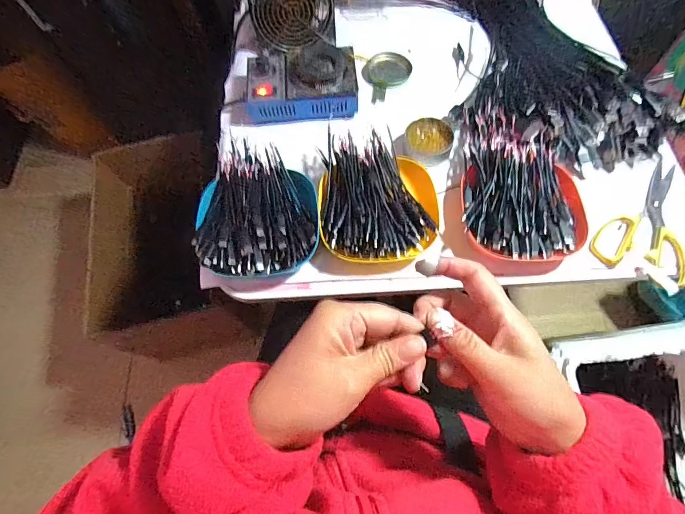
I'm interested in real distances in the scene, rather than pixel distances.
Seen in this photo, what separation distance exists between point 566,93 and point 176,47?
75.2 centimetres

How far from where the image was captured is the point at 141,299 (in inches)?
40.97

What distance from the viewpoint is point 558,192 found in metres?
0.418

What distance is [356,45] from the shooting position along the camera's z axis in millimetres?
591

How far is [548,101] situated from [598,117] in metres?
0.062

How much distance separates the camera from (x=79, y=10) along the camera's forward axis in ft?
2.220

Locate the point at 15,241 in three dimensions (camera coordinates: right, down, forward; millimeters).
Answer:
(-1071, -49, 1229)

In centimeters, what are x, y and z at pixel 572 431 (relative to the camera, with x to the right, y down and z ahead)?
(14.7, 11.1, 22.3)

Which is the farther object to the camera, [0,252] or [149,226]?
[0,252]

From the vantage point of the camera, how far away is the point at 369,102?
1.744ft

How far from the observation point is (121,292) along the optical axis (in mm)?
988

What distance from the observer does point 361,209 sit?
0.401m

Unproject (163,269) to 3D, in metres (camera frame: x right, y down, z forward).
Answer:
(-0.524, 0.039, 1.085)

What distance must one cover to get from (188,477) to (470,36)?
668mm

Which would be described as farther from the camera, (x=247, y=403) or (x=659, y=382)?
(x=659, y=382)

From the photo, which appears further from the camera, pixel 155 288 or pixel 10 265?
pixel 10 265

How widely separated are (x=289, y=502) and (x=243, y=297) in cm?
23.3

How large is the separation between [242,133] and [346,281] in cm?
22.4

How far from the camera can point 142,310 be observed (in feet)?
3.427

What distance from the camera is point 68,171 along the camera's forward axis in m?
1.199

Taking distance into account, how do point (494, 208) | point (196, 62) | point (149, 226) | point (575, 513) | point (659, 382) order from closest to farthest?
point (575, 513) → point (494, 208) → point (659, 382) → point (196, 62) → point (149, 226)

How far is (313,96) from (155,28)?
47.9 cm

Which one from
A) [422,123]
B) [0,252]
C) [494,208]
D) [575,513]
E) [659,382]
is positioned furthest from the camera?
[0,252]
